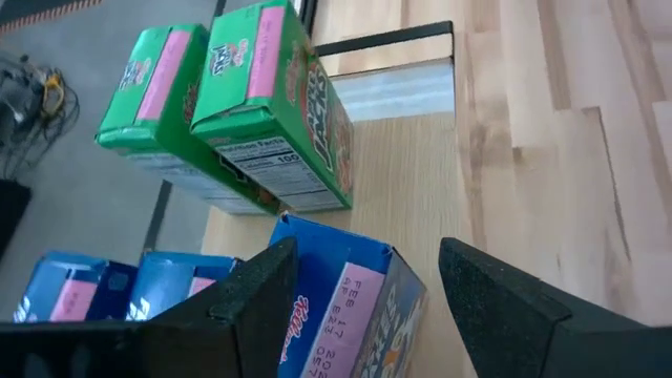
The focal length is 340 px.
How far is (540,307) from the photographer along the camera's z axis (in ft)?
0.207

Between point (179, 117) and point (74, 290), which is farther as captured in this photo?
point (179, 117)

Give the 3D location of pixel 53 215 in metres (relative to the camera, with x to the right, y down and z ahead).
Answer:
(-1.586, 0.130, 1.866)

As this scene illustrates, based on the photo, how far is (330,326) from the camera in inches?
3.88

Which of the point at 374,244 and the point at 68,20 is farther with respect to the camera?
the point at 68,20

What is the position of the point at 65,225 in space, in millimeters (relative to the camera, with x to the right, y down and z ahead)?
(-1467, 177, 1806)

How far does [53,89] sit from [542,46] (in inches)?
119.94

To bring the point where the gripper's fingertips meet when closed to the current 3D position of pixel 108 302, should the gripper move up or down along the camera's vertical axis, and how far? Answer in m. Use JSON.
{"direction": "down", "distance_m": 0.026}

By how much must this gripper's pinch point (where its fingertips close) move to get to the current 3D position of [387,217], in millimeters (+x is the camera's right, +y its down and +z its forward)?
(23, -2, 123)

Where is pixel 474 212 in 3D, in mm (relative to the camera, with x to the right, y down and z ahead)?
(143, 22, 359)

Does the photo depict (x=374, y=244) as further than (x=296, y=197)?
No

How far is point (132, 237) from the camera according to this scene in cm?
162.5

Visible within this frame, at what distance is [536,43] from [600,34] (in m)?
0.065

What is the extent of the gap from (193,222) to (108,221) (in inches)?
21.40

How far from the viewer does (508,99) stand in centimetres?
39.4

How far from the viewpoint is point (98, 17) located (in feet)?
8.365

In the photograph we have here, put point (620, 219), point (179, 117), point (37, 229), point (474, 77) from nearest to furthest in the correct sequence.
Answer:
point (179, 117) < point (620, 219) < point (474, 77) < point (37, 229)

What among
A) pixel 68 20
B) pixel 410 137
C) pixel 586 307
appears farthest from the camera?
pixel 68 20

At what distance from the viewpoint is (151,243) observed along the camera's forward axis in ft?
5.168

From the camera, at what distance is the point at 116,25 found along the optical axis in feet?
7.958

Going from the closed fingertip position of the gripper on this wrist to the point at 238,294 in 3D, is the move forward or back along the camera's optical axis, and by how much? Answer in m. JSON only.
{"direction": "back", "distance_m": 0.042}

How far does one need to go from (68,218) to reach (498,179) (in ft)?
7.177

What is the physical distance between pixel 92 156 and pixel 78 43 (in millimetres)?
1168

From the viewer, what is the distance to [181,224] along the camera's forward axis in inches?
61.38

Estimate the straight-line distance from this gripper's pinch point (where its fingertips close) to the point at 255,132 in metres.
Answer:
0.075

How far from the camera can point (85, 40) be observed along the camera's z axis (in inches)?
97.38

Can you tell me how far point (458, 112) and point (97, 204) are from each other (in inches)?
78.71
